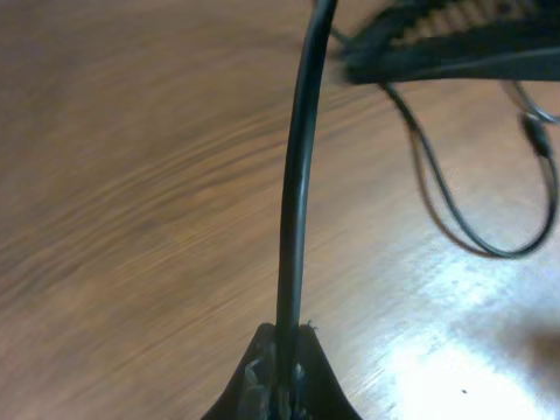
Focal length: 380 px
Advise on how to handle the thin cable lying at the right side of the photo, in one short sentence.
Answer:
Grip it gently and lift it slowly so that it doesn't snag or kink.
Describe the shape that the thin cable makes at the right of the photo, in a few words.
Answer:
A curved, U-like loop.
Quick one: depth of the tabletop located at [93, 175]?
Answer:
Estimated at 0.239m.
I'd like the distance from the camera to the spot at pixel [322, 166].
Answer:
Estimated at 0.286m.
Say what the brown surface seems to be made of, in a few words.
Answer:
Wood, or a wood-look laminate.
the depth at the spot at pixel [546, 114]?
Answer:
Close to 0.367m.
